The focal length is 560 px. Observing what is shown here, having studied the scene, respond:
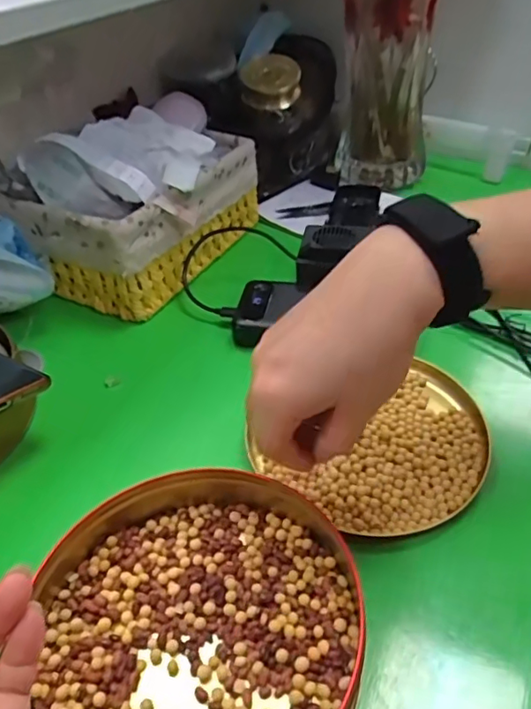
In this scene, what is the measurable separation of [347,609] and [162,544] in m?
0.11

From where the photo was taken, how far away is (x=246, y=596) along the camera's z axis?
303mm

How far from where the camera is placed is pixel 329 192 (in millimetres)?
667

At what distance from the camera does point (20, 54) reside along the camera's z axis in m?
0.49

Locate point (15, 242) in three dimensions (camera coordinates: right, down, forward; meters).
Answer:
(-0.207, -0.093, 0.479)

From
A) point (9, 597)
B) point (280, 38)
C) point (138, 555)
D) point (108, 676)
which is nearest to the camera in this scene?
point (9, 597)

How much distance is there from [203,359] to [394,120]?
395 millimetres

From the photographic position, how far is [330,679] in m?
0.27

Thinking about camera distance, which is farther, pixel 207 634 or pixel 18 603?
pixel 207 634

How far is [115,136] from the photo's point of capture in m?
0.53

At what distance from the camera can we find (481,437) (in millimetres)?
386

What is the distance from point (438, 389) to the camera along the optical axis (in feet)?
1.39

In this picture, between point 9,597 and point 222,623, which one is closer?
point 9,597

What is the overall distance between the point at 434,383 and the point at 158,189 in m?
0.29

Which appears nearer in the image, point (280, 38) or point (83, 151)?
point (83, 151)

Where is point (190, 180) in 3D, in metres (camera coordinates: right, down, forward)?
(-0.066, -0.156, 0.507)

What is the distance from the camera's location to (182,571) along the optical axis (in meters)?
0.32

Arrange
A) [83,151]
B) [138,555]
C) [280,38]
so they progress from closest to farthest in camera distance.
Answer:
1. [138,555]
2. [83,151]
3. [280,38]

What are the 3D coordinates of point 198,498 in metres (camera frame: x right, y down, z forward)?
(-0.042, 0.092, 0.357)

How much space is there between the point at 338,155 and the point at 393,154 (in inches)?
3.70

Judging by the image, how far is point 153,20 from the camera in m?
0.59

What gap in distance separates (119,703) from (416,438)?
238 millimetres

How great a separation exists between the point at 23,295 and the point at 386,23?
1.513ft
